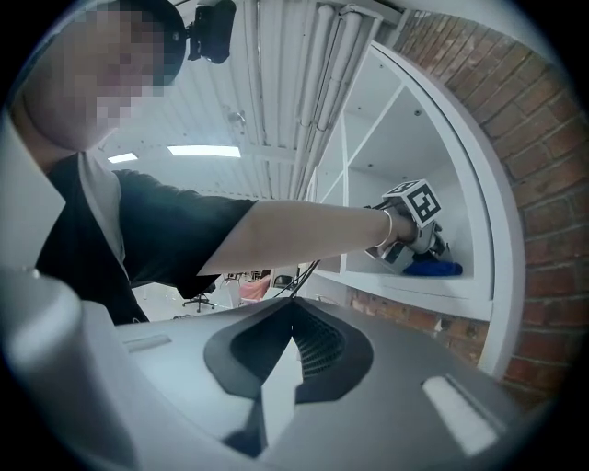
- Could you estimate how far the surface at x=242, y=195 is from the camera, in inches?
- 157.2 in
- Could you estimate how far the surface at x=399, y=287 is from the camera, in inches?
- 5.8 in
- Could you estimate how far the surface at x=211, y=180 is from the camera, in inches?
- 130.0 in
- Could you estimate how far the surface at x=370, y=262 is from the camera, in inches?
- 12.6 in
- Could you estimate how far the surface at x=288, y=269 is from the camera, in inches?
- 118.2 in
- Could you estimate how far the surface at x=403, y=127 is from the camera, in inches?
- 8.1 in
